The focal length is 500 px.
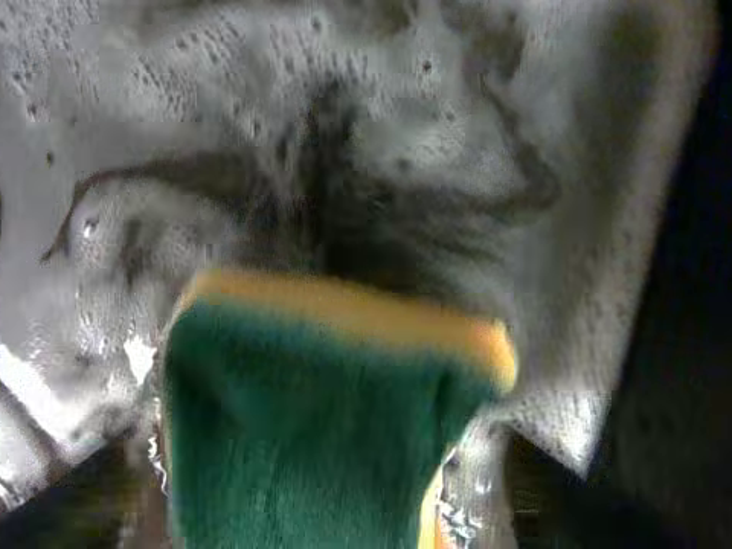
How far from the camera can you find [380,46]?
9.8 cm

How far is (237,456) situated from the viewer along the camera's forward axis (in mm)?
79

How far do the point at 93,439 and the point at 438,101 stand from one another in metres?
0.107

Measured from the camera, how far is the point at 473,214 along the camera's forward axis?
10.6 centimetres

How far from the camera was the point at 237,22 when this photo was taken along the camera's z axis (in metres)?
0.094

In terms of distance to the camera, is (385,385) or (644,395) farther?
(644,395)

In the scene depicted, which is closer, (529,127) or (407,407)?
(407,407)

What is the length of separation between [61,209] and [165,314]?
0.101 ft

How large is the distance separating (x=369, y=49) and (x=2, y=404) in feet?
0.368

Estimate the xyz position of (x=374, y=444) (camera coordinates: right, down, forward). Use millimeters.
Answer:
(1, 28, 81)

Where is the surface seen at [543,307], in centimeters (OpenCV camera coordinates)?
(3.8, 0.7, 11.1)

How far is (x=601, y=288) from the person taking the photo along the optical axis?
11.2cm

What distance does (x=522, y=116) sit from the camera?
0.104 metres

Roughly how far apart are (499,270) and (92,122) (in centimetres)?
9.0

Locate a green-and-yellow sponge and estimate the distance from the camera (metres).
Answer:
(319, 412), 0.079 metres

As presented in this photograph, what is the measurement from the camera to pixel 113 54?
3.66 inches

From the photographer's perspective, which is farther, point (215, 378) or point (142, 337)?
point (142, 337)

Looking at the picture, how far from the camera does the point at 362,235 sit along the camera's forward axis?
0.105 meters
